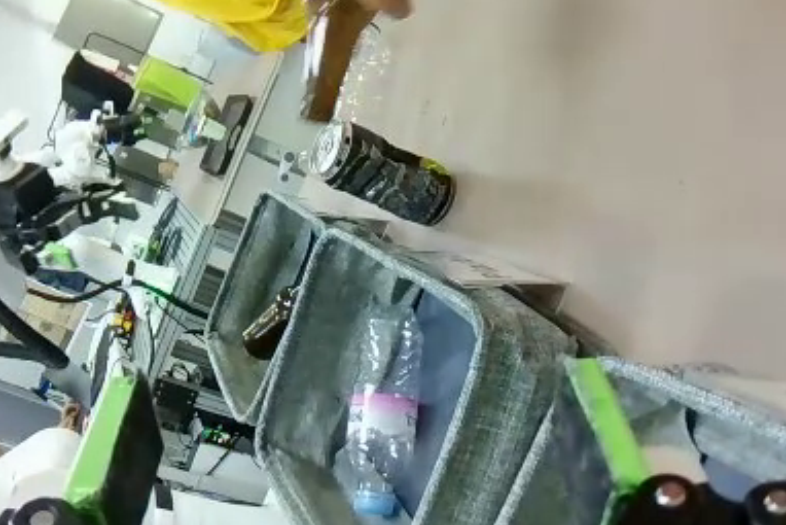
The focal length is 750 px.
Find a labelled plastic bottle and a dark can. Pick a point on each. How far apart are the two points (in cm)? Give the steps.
Labelled plastic bottle: pixel (385, 400), depth ≈ 56.7 cm
Dark can: pixel (354, 159), depth ≈ 63.7 cm
Difference across the image ≈ 19.2 cm
Depth difference = 63.7 - 56.7 = 7.0 cm
Straight-line distance = sqrt(difference across the image^2 + depth difference^2) = sqrt(19.2^2 + 7.0^2) = 20.4 cm
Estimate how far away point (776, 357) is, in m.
0.321
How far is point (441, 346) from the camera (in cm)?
59.0
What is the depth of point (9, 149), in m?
0.776
